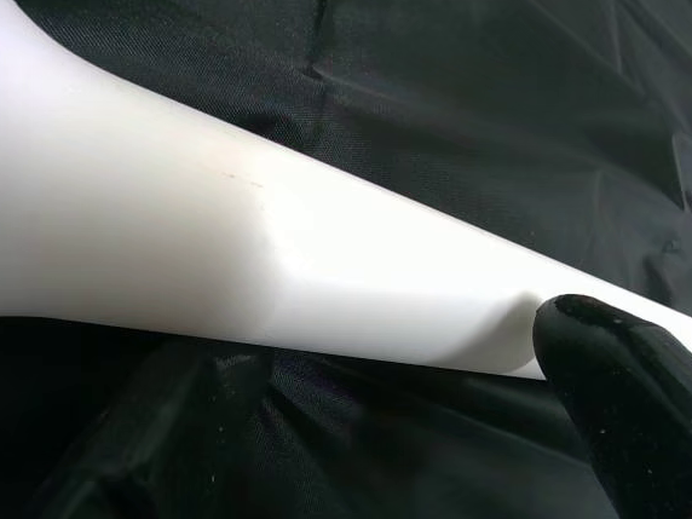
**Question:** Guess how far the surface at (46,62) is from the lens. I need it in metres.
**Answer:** 0.064 m

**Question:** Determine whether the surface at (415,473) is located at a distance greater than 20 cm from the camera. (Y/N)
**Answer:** N

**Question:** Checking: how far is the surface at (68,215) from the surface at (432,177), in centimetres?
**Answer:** 9.4 cm

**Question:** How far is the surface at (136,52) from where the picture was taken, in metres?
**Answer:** 0.089 m

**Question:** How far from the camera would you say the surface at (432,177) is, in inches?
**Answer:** 5.3 in

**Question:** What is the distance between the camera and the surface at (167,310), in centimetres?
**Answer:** 7.3 cm

